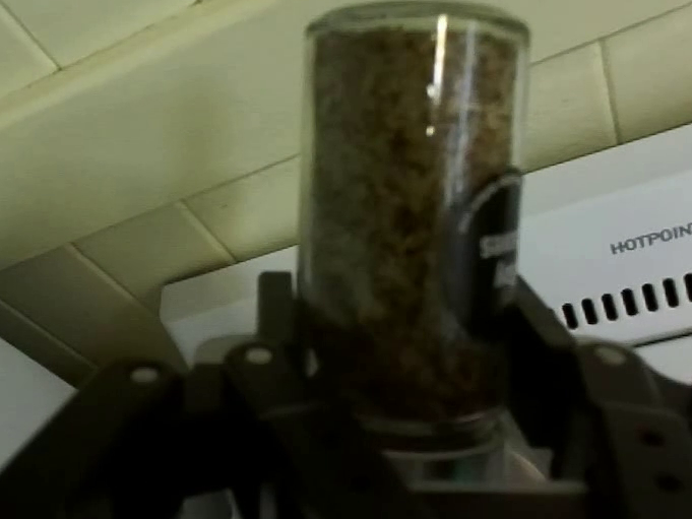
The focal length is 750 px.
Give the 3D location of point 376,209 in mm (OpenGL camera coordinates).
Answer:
(5, 9, -135)

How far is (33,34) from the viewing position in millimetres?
344

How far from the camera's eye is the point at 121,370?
0.115 m

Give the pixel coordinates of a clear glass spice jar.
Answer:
[413, 203]

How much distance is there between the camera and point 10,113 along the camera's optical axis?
0.366 m

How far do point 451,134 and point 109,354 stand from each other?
1.615 feet

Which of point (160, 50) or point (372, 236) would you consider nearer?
point (372, 236)

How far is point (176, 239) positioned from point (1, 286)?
0.132m

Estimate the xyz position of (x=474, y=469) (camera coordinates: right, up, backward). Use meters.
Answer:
(0.023, -0.038, -0.140)

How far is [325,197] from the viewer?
0.458 feet

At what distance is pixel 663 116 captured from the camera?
1.461ft

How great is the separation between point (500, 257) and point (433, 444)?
36mm

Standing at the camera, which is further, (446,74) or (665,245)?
(665,245)

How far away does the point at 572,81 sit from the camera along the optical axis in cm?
41.6

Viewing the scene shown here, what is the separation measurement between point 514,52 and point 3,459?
0.368 meters

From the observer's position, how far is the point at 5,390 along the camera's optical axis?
1.345 feet

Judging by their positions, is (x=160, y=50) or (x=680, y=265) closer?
(x=160, y=50)

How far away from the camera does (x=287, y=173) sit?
1.436 feet
